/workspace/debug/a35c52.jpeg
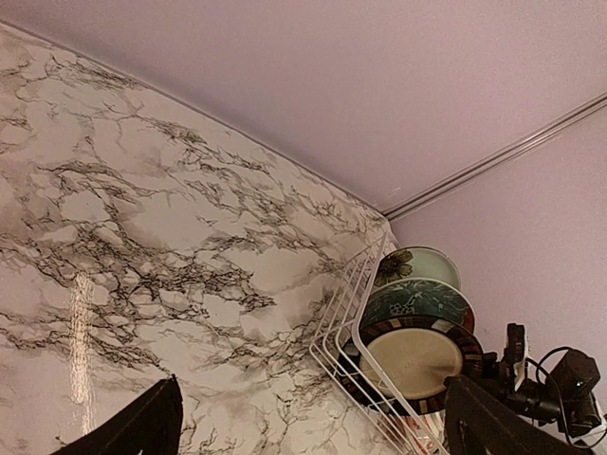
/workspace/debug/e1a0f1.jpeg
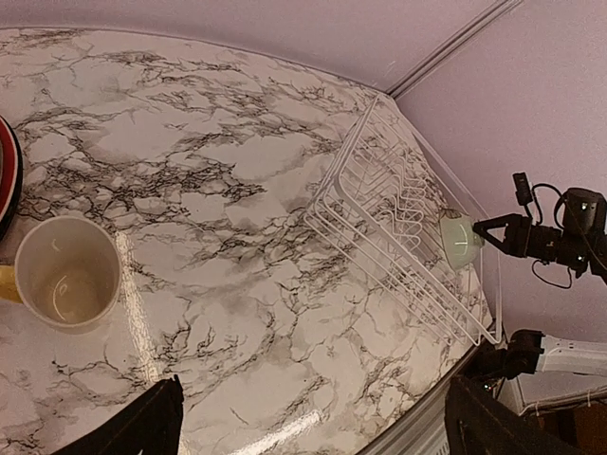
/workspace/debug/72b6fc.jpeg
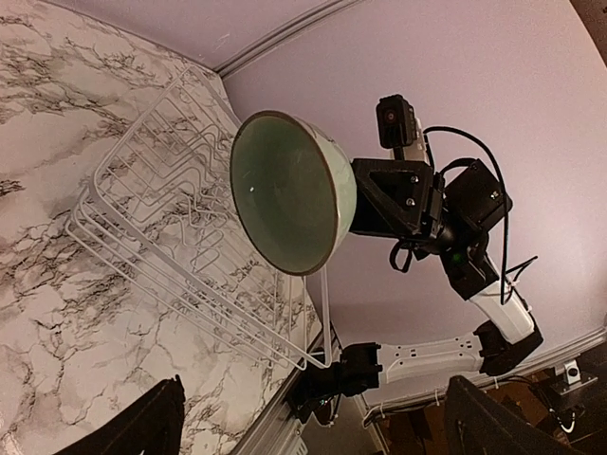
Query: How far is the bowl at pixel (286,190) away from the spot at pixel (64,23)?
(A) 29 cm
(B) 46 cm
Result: B
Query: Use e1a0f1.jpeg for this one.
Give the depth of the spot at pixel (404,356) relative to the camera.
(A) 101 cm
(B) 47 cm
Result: B
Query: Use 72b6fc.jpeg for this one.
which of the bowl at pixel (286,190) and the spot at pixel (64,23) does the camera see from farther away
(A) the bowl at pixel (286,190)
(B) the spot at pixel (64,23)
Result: B
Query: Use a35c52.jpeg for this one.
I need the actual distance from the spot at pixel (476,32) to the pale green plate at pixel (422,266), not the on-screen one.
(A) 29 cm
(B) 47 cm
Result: B
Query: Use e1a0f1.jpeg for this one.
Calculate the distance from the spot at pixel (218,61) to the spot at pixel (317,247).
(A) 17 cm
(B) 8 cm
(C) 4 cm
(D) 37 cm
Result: D
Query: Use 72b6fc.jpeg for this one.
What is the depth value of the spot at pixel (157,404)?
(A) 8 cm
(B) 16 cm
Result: A
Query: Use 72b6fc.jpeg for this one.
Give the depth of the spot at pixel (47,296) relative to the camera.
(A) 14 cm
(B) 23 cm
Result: B
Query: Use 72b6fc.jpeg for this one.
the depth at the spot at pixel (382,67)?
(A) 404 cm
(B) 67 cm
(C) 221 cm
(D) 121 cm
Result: B
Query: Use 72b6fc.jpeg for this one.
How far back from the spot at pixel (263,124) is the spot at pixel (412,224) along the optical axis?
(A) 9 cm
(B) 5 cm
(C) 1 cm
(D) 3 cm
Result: B
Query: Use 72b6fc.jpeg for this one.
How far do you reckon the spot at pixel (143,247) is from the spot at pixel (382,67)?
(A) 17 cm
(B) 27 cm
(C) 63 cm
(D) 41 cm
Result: C
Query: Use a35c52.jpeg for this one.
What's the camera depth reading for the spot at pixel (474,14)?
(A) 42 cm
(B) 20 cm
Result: A
